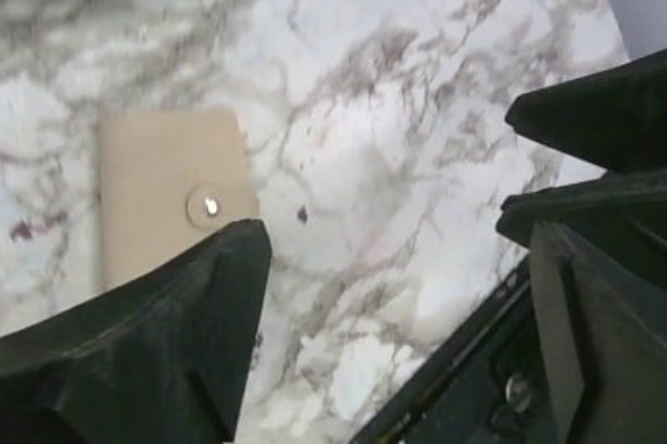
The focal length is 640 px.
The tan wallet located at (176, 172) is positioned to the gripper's left.
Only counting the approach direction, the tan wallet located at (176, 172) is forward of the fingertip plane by five inches.
